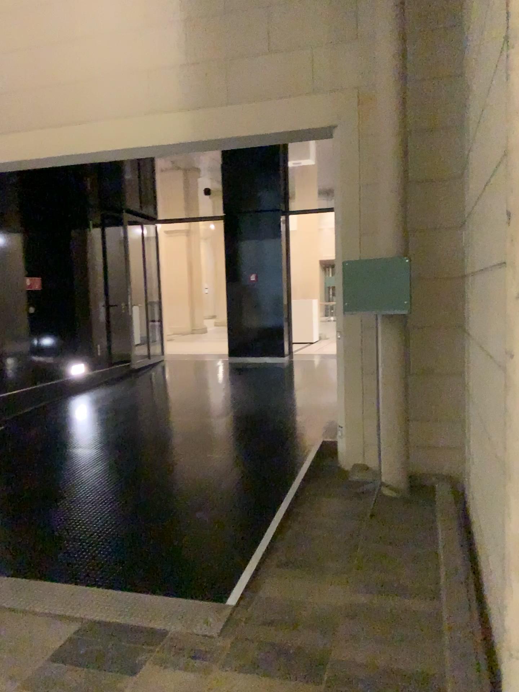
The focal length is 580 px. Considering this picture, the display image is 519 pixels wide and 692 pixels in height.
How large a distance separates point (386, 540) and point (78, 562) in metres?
1.86

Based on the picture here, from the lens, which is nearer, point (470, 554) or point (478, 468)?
point (478, 468)

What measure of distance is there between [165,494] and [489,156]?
3.09m

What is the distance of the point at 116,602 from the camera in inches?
116

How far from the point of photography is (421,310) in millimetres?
4875

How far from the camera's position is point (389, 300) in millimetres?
4141

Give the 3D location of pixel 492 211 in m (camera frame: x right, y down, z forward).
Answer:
(0.89, -0.51, 2.21)

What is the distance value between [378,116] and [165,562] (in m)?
3.39

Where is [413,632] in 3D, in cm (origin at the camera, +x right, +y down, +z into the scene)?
(70, 131, 263)

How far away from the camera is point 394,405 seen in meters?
4.41

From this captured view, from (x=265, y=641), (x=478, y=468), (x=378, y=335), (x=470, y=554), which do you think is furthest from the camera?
(x=378, y=335)

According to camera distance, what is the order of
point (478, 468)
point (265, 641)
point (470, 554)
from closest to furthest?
point (265, 641), point (478, 468), point (470, 554)

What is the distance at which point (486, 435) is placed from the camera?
2.57 metres

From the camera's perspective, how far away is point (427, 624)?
8.77ft

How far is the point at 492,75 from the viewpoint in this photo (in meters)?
2.40

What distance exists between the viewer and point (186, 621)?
2.78m

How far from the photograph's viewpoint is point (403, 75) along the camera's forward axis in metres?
4.20

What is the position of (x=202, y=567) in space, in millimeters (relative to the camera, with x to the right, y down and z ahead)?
(-328, 1268, 3268)

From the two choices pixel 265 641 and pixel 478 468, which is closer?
pixel 265 641

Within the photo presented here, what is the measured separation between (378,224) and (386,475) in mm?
1929

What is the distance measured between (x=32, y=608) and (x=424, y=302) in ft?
11.7

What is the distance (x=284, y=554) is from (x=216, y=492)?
94cm
